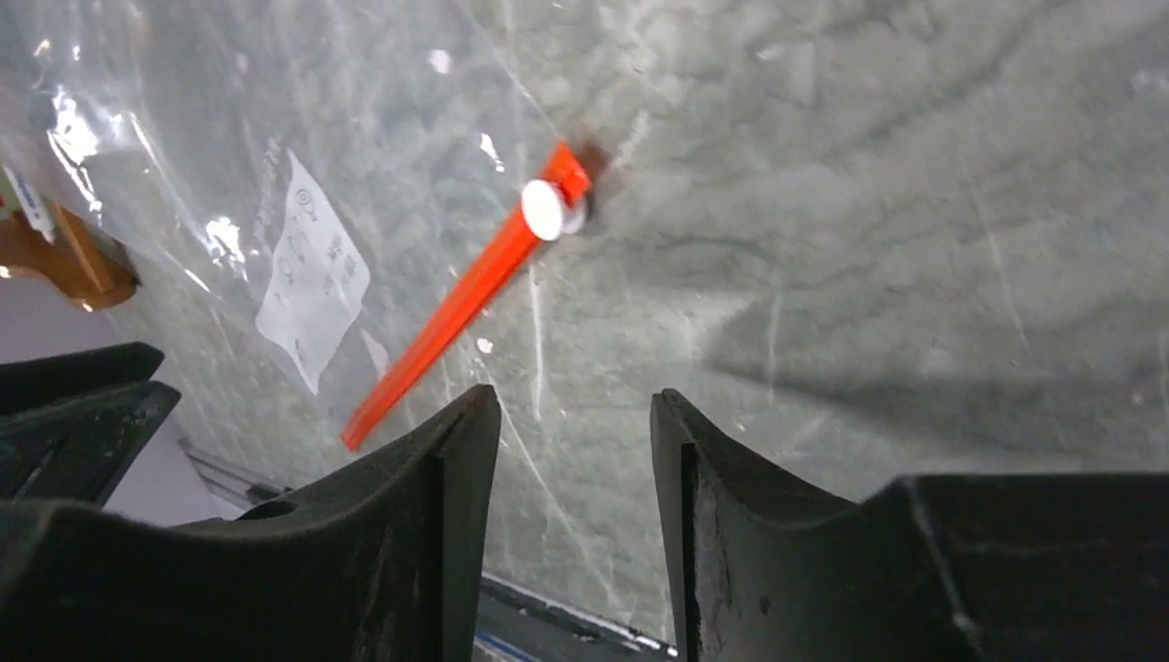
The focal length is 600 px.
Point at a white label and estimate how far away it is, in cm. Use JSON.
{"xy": [31, 199], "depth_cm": 42.4}
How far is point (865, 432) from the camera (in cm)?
13.8
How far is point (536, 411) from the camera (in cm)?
21.5
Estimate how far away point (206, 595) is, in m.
0.044
